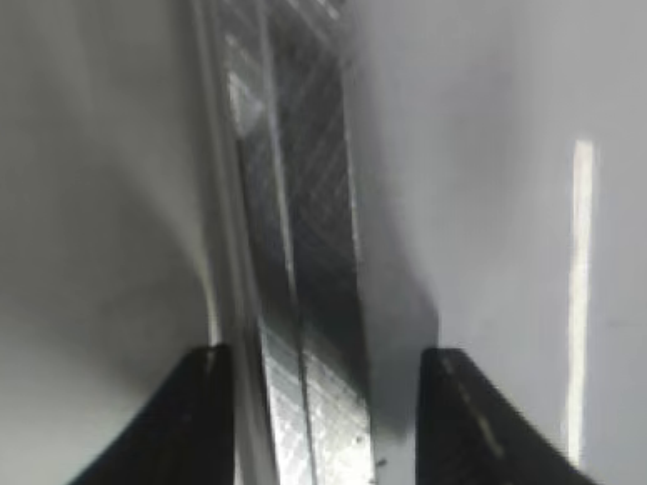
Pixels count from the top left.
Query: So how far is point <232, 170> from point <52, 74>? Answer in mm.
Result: about 24mm
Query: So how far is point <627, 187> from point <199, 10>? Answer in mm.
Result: about 69mm
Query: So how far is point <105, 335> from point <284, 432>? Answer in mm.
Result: about 29mm
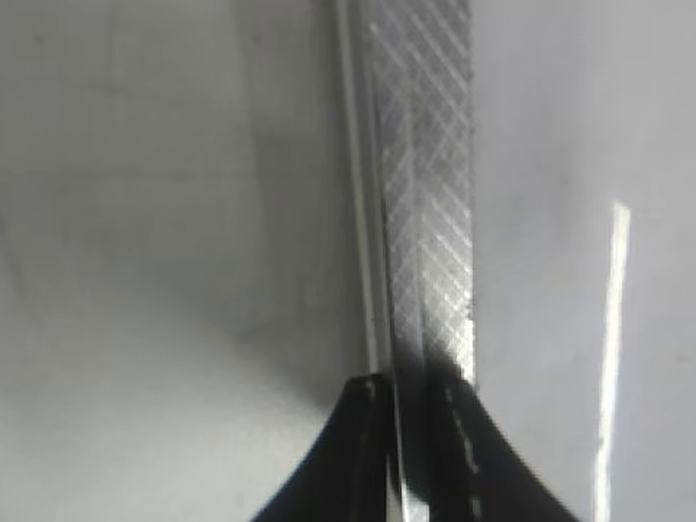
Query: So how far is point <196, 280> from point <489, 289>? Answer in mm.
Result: about 46mm
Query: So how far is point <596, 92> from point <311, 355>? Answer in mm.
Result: about 60mm
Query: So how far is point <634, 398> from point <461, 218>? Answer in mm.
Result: about 56mm
